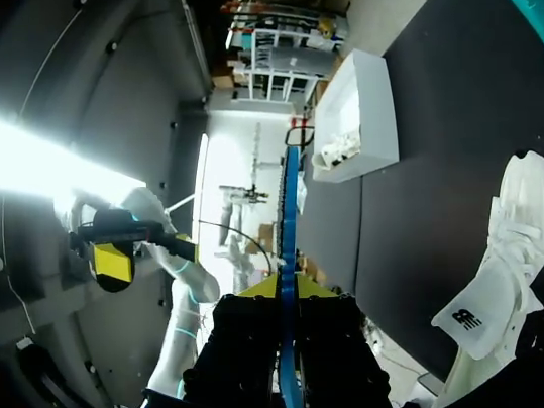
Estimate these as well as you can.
How far away does point <315, 49> sit from the point where this was shot?

2.80 m.

How far away does point <259, 268> sit from the point where this was shot?

4.41 m.

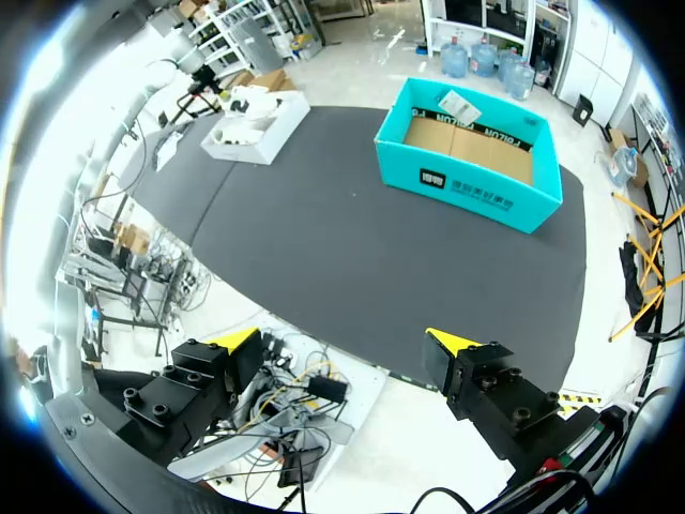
How far away does point <299, 296> sit from the point where this was shot?

0.52 m.

How far away does point <423, 281> sit from the point where this was shot?

0.46 m.

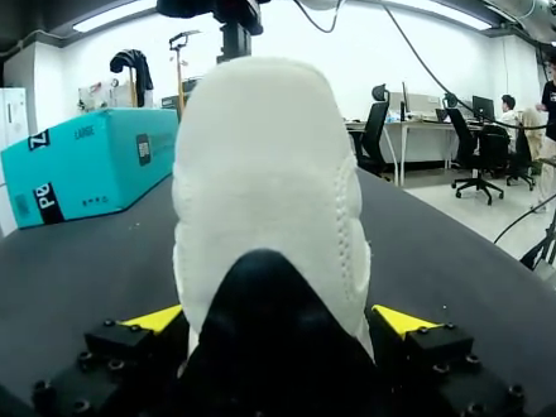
How far away does point <354, 97> sit from the point where this was shot?

3.09 m.

How far away does point <293, 8> sit from the point where this was shot?

2.65 m.

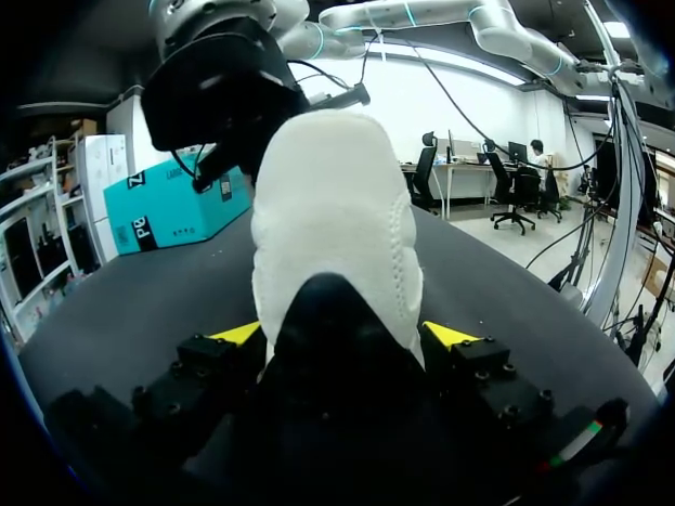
How far away does point <428, 79> sit from the point where this was shot?

2.48 m.

How far away does point <510, 206> sit from the point where this was shot?

2.55 m.

